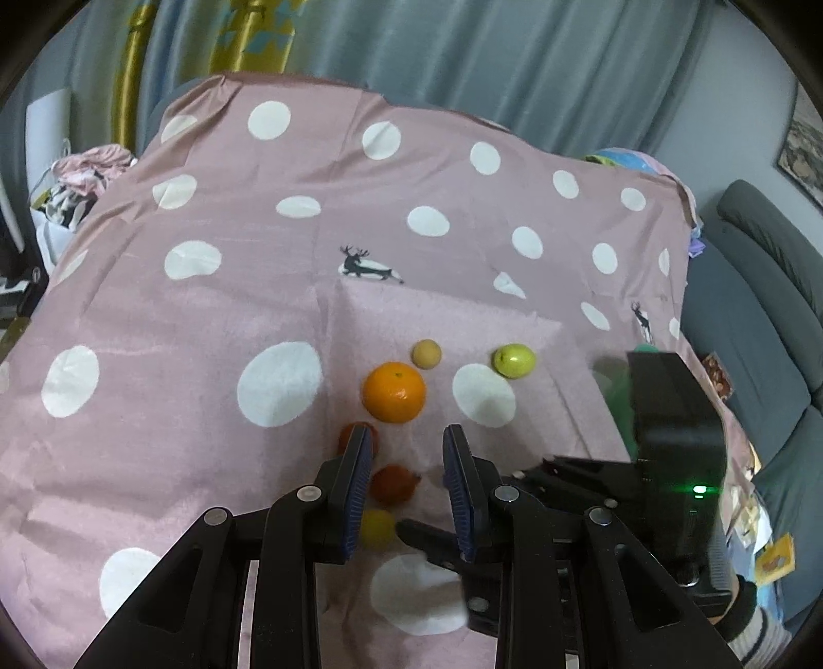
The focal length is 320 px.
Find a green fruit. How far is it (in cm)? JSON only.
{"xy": [513, 361], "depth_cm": 29.7}
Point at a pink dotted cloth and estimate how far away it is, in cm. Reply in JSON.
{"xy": [207, 333], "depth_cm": 22.8}
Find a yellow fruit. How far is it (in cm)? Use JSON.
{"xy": [378, 523], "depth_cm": 16.9}
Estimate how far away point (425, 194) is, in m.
0.491
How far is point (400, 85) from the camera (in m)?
0.667
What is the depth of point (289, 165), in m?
0.414
